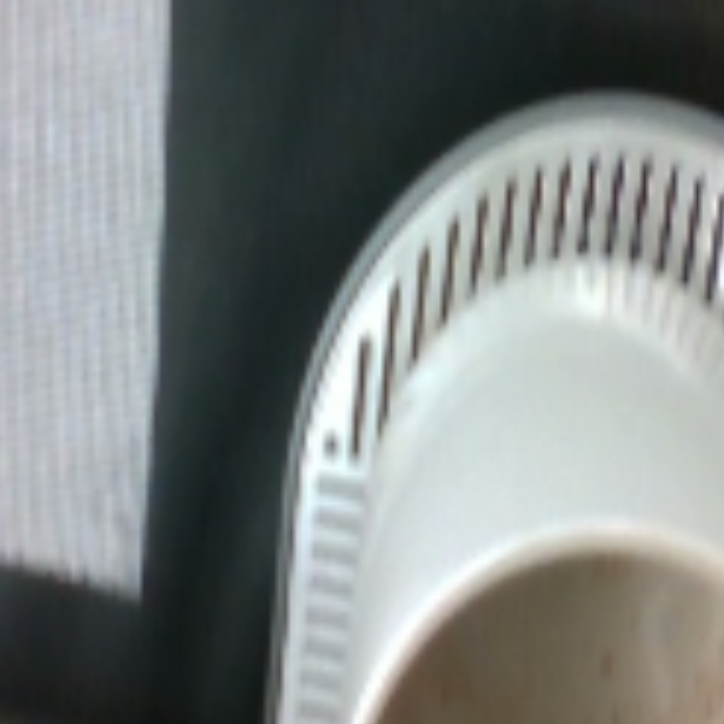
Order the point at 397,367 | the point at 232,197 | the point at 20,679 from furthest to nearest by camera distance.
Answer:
the point at 20,679, the point at 232,197, the point at 397,367

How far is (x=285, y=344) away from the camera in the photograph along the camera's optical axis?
353 millimetres

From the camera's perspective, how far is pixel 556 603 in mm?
327

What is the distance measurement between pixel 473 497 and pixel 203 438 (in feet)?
0.39

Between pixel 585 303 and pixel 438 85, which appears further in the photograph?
pixel 438 85

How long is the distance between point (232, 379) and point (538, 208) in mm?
86

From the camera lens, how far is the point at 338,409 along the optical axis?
0.33 meters

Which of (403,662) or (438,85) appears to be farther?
(438,85)

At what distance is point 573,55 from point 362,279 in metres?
0.06

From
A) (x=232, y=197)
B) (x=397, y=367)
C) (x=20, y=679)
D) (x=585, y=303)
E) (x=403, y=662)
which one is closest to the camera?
(x=403, y=662)

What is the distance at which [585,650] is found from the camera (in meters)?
0.33

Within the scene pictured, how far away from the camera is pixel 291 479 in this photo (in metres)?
0.34

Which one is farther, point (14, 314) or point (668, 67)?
point (14, 314)

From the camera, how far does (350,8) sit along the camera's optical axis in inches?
13.07

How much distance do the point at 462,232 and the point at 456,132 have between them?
0.03 m

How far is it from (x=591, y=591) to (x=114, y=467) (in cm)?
12.2

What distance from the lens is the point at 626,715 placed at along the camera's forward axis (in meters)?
0.33

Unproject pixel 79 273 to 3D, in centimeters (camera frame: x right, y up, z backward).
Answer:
(-6.8, 1.4, -35.6)

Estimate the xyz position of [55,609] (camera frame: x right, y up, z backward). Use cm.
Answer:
(-7.8, -4.2, -37.7)

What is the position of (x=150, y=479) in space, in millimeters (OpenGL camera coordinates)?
(-53, -20, -366)

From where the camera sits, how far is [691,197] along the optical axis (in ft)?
1.01

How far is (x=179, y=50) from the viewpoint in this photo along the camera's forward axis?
0.34 m

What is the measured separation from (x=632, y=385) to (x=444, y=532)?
0.05m
